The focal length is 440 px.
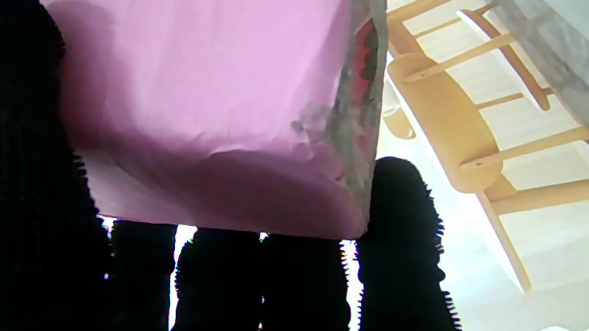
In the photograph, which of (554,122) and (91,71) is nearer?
(91,71)

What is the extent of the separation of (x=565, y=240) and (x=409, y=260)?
35.8 cm

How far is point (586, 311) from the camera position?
379mm

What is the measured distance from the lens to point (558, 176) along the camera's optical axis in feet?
1.431

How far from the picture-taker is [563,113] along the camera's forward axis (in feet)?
1.533

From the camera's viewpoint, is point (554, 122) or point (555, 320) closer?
point (555, 320)

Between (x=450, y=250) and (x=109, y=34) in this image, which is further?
(x=450, y=250)

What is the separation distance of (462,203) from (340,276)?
0.339 m

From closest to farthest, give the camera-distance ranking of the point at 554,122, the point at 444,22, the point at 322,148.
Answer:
1. the point at 322,148
2. the point at 554,122
3. the point at 444,22

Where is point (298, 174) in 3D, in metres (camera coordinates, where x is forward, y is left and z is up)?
(0.075, 0.000, -0.002)

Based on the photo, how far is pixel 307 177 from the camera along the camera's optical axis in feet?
0.250

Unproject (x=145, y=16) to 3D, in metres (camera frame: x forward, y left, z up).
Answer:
(0.087, 0.030, 0.030)

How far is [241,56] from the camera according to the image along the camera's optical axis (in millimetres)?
78

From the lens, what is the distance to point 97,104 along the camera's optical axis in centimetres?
8.1

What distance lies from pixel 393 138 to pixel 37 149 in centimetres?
43.3

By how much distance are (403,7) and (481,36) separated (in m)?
0.098

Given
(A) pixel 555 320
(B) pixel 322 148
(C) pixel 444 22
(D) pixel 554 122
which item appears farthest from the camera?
(C) pixel 444 22

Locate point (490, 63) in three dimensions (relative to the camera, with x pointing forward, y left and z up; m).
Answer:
(0.505, -0.198, 0.104)

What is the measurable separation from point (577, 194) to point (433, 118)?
137 mm

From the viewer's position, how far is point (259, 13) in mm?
80

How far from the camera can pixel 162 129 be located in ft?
0.250

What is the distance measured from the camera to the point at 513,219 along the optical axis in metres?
0.420
